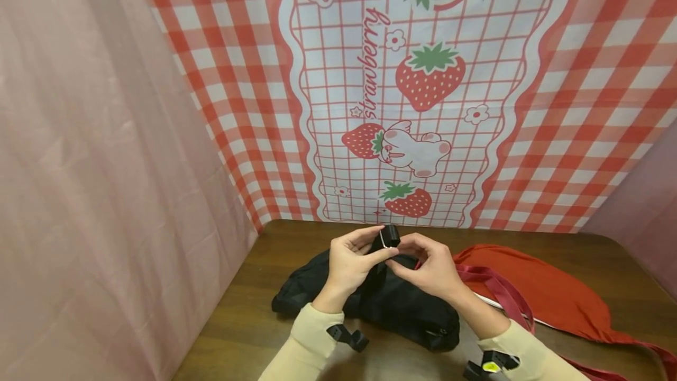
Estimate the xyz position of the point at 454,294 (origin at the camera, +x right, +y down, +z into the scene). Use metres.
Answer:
(0.192, 0.183, 0.403)

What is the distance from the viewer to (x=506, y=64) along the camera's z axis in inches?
18.27

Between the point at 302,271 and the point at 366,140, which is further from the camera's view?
the point at 302,271

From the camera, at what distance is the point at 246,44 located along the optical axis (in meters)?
0.517

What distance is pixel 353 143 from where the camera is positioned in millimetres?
630

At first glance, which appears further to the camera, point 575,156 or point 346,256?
point 575,156

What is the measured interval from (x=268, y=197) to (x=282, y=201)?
0.046 meters

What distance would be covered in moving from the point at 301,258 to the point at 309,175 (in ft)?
0.893

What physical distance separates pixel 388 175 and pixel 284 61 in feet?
1.268

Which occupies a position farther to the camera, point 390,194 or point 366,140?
point 390,194

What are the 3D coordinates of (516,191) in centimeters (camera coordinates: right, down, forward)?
(47.3, 0.5, 66.1)

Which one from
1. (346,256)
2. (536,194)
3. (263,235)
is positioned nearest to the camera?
(346,256)

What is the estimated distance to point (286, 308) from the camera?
57.9cm

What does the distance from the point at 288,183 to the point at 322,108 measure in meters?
0.289

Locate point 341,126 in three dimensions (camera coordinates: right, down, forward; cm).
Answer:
(2.1, -16.4, 60.6)

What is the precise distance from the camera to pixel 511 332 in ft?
1.219

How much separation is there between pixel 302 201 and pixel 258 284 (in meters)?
0.293

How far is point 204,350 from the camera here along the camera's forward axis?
54.9 centimetres

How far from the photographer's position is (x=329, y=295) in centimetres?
40.4

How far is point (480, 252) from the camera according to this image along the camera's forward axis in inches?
25.47

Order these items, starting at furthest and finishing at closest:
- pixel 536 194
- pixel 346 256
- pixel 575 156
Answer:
pixel 536 194 → pixel 575 156 → pixel 346 256

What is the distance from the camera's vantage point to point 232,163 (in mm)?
692

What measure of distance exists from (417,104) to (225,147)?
473 mm
